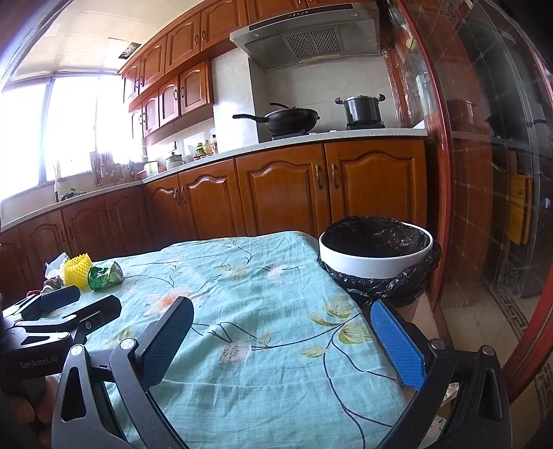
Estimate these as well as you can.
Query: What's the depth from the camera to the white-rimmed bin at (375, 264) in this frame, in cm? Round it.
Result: 25
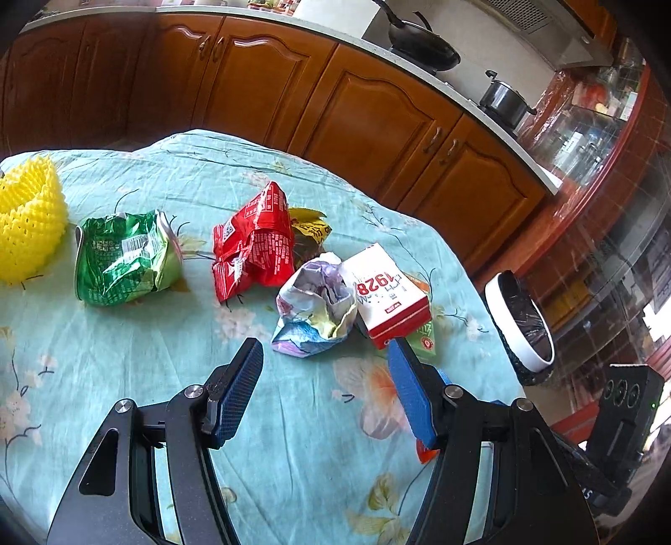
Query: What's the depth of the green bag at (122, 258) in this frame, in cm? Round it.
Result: 14
